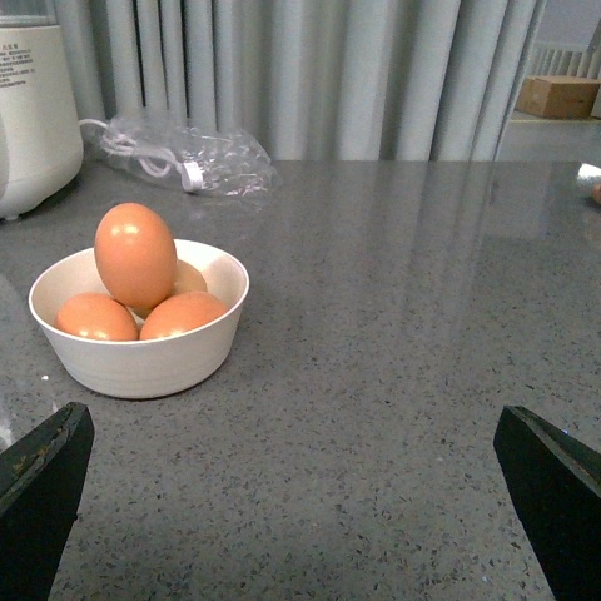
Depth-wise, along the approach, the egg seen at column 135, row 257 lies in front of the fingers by 15 centimetres.
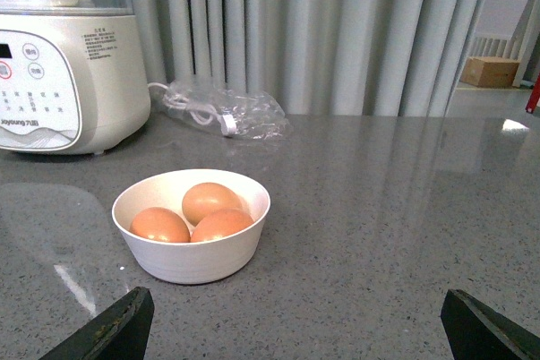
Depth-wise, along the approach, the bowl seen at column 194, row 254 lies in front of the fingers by 11 centimetres.
